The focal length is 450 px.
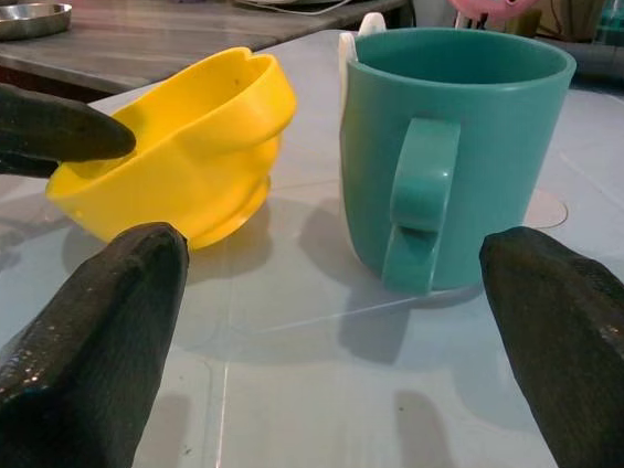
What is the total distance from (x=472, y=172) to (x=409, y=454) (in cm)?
8.7

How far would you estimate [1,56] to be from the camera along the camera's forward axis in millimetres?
588

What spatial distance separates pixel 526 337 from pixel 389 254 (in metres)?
0.058

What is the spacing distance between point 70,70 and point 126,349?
548 mm

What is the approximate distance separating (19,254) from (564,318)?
23.3cm

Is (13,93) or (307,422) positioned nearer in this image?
(307,422)

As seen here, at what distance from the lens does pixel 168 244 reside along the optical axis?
3.48 inches

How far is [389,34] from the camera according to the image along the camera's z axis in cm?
18.2

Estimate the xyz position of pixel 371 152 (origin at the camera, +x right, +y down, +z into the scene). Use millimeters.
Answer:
(20, -27, 150)

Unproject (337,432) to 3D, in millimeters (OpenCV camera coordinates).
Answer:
(8, 61, 138)

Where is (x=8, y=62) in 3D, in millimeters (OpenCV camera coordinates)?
(-398, -225, 583)

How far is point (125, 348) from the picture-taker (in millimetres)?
67

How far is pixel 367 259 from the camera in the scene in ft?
0.578

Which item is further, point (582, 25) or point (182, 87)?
point (582, 25)

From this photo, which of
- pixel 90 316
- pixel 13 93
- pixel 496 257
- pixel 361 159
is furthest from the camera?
pixel 13 93

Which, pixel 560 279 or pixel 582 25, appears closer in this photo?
pixel 560 279

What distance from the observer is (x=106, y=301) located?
0.213 ft

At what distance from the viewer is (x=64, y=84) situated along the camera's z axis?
0.536 metres

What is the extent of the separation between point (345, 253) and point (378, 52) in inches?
3.53

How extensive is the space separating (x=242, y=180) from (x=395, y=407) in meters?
0.102

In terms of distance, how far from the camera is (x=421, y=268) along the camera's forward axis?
0.134 metres

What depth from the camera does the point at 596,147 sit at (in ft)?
0.992

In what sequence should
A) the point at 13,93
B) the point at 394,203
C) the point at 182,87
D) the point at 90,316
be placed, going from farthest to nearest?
the point at 182,87
the point at 13,93
the point at 394,203
the point at 90,316
